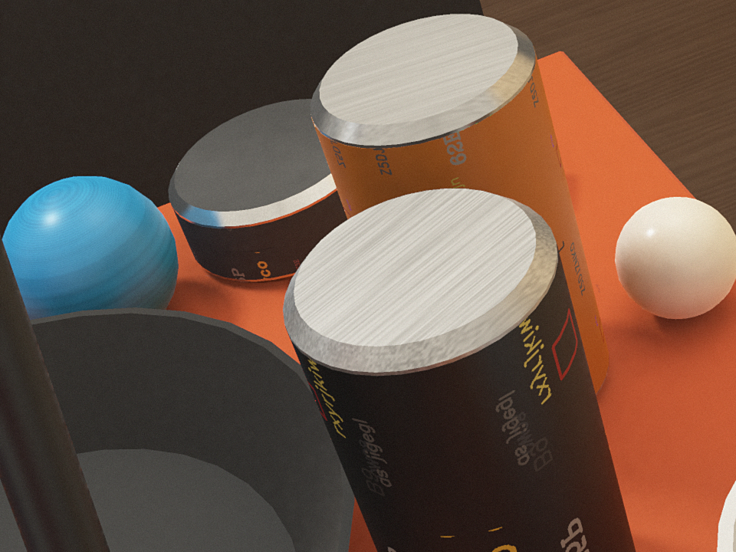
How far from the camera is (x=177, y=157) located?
84.6 centimetres

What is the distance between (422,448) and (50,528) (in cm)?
12.2

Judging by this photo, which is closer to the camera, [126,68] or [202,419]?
[202,419]

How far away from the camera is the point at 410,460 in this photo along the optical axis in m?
0.331

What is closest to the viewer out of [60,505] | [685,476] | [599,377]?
[60,505]

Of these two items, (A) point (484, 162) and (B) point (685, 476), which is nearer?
(A) point (484, 162)

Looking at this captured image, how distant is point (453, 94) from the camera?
39.3 centimetres

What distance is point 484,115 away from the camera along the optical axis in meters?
0.388

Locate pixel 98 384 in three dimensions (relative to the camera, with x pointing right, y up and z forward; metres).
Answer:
(-0.093, -0.038, 0.503)

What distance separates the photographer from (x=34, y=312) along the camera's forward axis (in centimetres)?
52.5

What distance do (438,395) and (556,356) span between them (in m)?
0.031

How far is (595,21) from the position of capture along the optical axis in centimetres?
243.1

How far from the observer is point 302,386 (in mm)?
439

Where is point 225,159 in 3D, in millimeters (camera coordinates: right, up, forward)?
(-57, 46, 580)

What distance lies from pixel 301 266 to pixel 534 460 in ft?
0.235

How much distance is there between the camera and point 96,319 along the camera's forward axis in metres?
0.499

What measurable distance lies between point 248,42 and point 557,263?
518 millimetres

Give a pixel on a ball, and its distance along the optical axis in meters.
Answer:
[676,257], 0.456 meters
